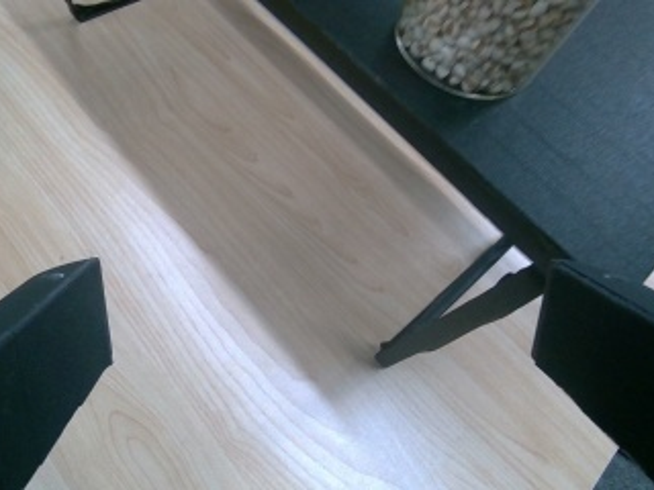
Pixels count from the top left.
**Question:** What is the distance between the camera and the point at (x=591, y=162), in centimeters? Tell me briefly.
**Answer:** Measured from the camera, the point at (x=591, y=162) is 19 cm away.

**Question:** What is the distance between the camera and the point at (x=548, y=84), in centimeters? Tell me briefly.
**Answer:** Measured from the camera, the point at (x=548, y=84) is 21 cm away.

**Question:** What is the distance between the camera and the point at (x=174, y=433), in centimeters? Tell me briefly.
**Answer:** Measured from the camera, the point at (x=174, y=433) is 31 cm away.

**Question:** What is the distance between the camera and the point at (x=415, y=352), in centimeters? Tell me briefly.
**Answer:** Measured from the camera, the point at (x=415, y=352) is 30 cm away.

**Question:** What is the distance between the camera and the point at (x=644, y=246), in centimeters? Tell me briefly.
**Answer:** Measured from the camera, the point at (x=644, y=246) is 18 cm away.

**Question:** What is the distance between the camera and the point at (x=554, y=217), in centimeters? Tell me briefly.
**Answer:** Measured from the camera, the point at (x=554, y=217) is 18 cm away.

